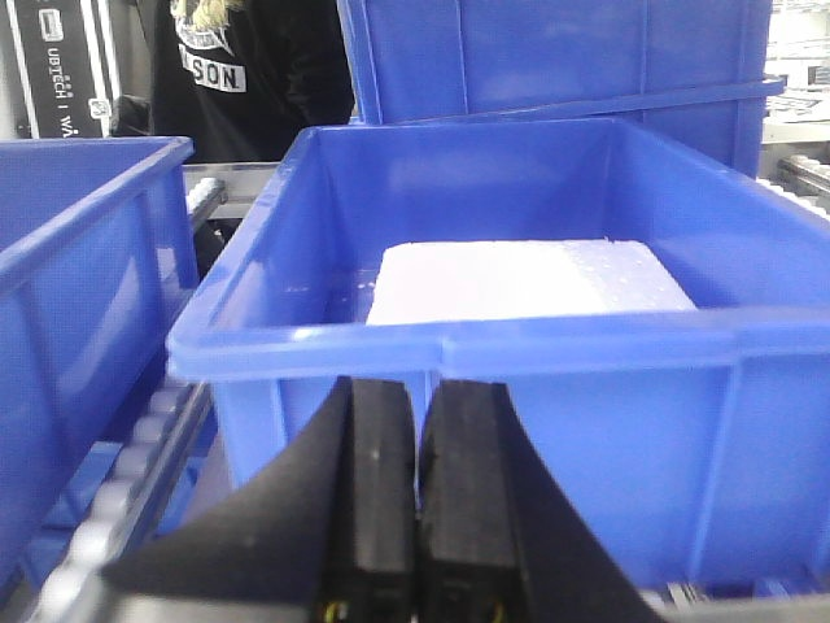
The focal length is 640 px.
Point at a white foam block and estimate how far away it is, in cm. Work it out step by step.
Location: (532, 278)
Edge pixels: (374, 285), (667, 270)
Size in the image = sqrt((667 - 374)**2 + (285 - 270)**2) = 293 px
Actual size ~ 23.7 cm
Distance = focal length * actual size / size in the image = 640 * 23.7 / 293 = 51.8 cm
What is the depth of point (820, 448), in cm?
30.0
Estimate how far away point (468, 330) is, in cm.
25.9
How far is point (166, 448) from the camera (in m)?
0.481
